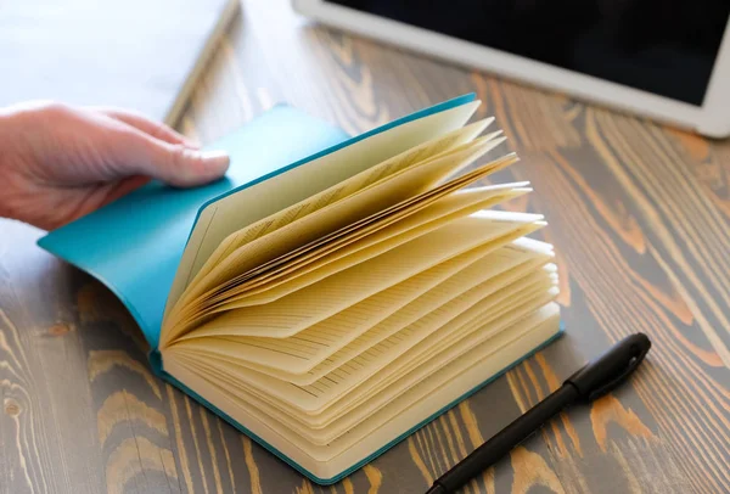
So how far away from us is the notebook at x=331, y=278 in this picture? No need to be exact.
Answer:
Roughly 62 cm from the viewpoint.
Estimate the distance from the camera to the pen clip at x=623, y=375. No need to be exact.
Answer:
Looks like 64 cm.
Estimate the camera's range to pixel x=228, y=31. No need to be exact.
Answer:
About 95 cm.
